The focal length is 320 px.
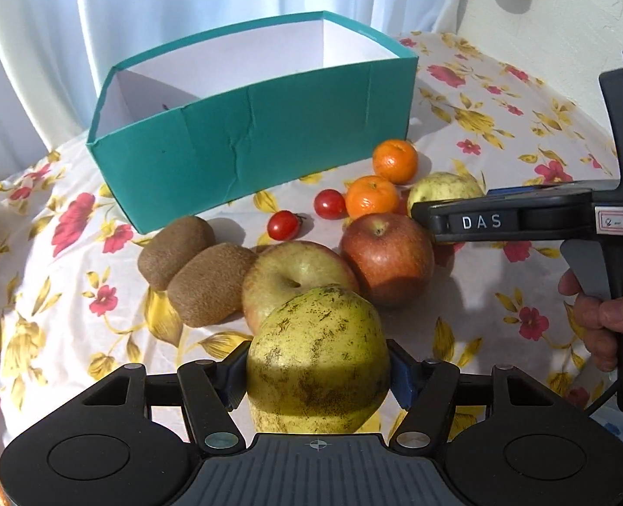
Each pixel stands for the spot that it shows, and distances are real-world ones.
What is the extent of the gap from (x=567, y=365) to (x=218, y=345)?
276 mm

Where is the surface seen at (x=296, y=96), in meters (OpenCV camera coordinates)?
(-0.012, -0.121, 0.230)

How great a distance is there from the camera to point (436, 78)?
44.9 centimetres

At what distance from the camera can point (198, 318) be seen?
0.202 meters

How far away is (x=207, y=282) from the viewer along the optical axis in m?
0.203

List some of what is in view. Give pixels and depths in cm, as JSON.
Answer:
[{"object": "floral tablecloth", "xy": [490, 111], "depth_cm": 39.7}, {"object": "teal box", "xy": [247, 154], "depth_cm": 25.9}, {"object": "speckled yellow-green pear", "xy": [316, 354], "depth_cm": 10.2}]

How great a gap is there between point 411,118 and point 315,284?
0.293 metres

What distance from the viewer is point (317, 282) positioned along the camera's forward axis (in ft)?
0.598

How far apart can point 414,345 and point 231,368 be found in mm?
149

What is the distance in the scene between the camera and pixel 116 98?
0.984ft

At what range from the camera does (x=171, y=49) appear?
0.317 meters

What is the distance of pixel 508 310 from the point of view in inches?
8.78

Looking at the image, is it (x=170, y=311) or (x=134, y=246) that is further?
(x=134, y=246)

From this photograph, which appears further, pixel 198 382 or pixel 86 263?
pixel 86 263

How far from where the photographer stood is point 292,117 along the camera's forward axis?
24.4cm

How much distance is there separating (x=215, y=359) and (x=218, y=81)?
35.4cm

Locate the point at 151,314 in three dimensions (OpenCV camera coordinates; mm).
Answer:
(-126, 47, 232)

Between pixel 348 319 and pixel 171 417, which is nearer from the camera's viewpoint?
pixel 348 319
